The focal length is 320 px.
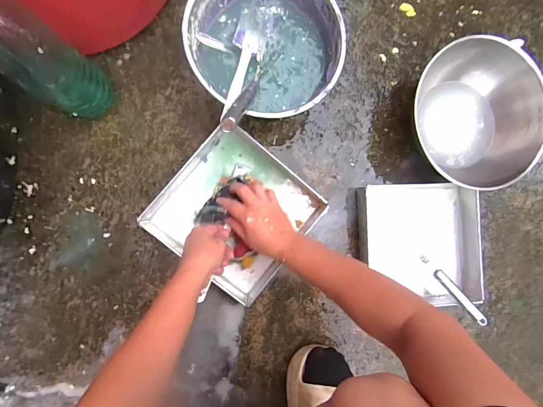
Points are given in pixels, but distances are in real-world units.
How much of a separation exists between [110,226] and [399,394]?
47.0 cm

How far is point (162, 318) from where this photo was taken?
34.5 cm

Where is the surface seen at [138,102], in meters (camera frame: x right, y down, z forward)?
(-0.208, -0.162, 0.529)

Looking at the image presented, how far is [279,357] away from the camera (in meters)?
0.541

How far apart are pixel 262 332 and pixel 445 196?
418 mm

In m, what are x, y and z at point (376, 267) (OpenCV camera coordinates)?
(0.232, 0.140, 0.673)

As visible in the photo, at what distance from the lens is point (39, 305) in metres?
0.515

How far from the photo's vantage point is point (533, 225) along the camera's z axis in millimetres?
577

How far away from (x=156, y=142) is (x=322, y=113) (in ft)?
0.917

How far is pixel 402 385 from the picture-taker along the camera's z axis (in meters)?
0.237

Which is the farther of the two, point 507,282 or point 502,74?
point 507,282

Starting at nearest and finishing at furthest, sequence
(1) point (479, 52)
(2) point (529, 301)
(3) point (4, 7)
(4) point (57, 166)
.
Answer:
(3) point (4, 7) < (1) point (479, 52) < (4) point (57, 166) < (2) point (529, 301)

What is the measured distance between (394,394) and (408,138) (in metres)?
0.451

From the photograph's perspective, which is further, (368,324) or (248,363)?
(248,363)

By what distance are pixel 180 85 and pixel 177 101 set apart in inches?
1.05

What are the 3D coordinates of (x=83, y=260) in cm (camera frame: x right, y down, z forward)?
(-28.9, 8.9, 52.5)

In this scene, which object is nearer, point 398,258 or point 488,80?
point 488,80

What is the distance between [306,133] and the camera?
1.788ft

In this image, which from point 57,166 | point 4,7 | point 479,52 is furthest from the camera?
point 57,166

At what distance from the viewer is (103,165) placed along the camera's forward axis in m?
0.525

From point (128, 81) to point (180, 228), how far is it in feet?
0.813

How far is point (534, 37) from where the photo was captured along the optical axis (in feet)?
1.864

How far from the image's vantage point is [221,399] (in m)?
0.532
